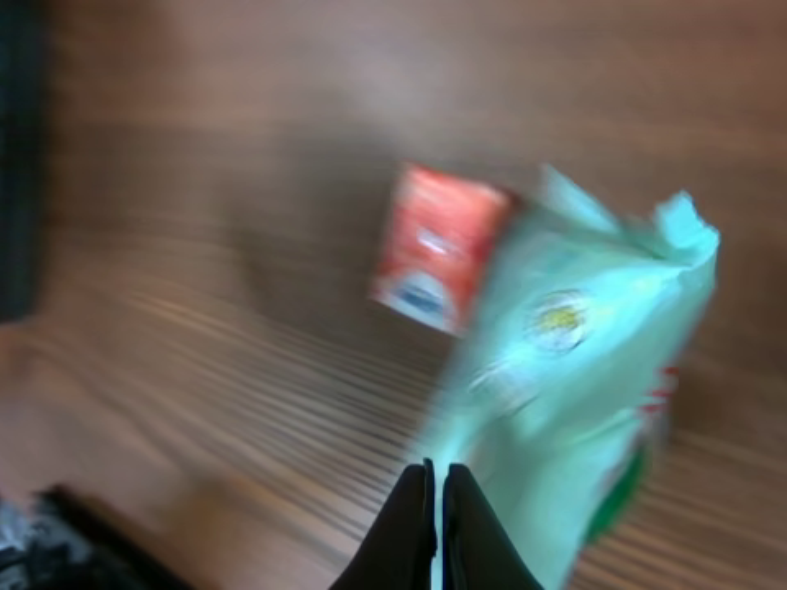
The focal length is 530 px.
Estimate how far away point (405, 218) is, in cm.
26.7
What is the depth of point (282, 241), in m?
0.348
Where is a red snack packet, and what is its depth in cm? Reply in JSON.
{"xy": [448, 207], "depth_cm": 25.4}
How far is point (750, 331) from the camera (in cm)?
21.7
